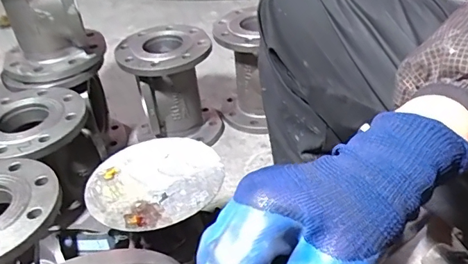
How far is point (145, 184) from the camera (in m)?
0.55
